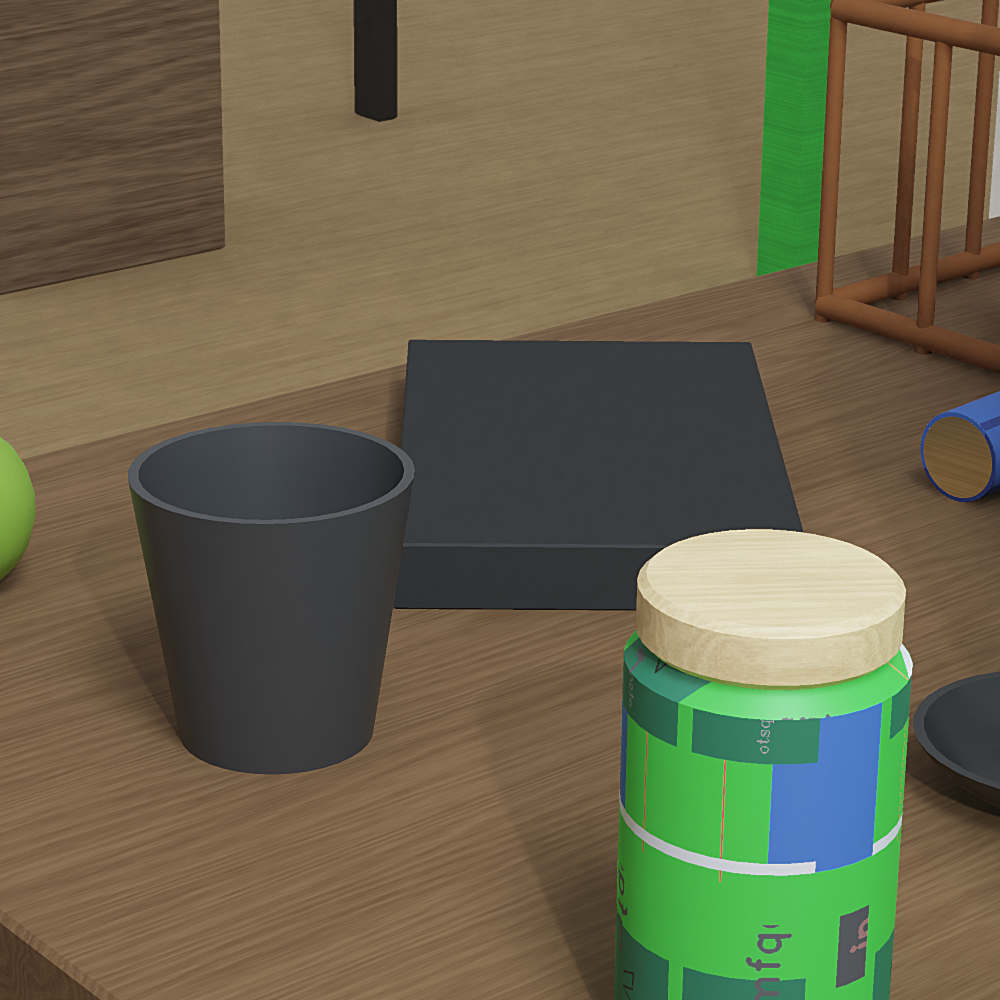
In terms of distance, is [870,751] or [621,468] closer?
[870,751]

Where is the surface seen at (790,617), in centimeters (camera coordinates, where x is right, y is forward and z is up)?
(6.3, 62.7, -2.5)

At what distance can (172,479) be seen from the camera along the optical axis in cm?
84.0

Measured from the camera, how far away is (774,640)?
62.2 cm

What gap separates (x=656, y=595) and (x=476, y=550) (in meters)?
0.29

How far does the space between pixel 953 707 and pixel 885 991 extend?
17.7 cm

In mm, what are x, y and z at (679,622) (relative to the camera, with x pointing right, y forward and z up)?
(39, 630, -27)

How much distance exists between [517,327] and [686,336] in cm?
210.0

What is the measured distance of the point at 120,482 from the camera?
1.03 metres

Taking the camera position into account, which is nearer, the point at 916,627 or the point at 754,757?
the point at 754,757

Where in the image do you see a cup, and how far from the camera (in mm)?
(273, 589), 791 mm

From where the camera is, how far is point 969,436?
3.326 feet

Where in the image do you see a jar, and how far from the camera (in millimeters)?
(761, 771), 630 millimeters

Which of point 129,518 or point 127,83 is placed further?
point 127,83

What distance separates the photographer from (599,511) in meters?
0.95

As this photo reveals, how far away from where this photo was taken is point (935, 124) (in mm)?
1144

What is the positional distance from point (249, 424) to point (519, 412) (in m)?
0.20

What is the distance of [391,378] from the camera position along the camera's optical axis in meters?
1.14

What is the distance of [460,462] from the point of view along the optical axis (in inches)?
39.05
